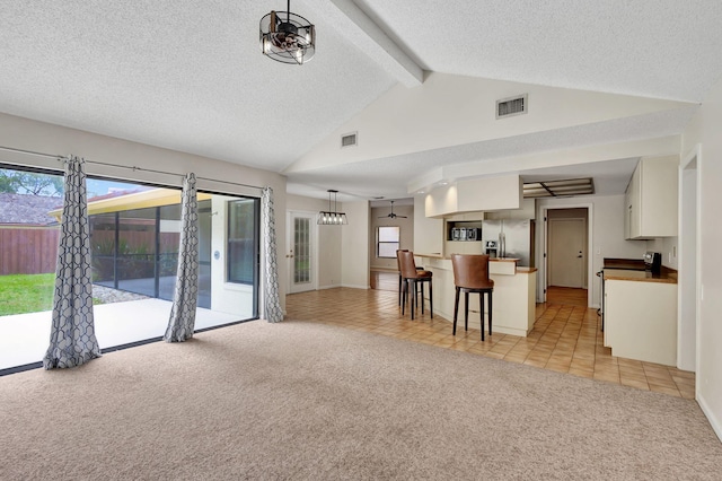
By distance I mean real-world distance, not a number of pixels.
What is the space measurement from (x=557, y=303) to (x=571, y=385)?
4.64 meters

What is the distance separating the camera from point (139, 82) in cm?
330

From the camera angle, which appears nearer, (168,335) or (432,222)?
(168,335)

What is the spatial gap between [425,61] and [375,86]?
2.43ft

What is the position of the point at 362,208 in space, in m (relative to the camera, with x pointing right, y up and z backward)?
(0.05, 0.86, -9.34)

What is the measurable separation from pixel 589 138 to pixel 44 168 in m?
5.60

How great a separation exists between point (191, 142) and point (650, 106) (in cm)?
488

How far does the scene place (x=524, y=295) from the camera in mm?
4688

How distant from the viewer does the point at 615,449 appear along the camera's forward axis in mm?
2148

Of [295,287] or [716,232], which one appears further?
[295,287]

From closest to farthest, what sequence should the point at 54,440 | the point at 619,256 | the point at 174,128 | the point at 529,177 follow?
the point at 54,440
the point at 174,128
the point at 529,177
the point at 619,256

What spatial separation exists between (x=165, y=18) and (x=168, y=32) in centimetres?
14

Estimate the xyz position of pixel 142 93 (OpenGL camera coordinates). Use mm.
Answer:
(-2150, 1450, -3434)

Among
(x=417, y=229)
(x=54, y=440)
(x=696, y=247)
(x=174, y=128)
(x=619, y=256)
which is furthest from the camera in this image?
(x=417, y=229)

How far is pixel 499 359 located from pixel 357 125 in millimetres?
3424

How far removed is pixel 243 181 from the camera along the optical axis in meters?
5.45

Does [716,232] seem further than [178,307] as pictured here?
No

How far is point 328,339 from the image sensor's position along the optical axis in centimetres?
451

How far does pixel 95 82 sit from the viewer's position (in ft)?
10.4

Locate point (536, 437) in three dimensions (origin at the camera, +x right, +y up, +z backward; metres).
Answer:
(1.14, -1.28, -2.27)

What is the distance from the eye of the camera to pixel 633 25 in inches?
86.0

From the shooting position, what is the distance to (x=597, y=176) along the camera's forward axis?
484cm

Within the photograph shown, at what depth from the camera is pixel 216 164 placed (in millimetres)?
5082
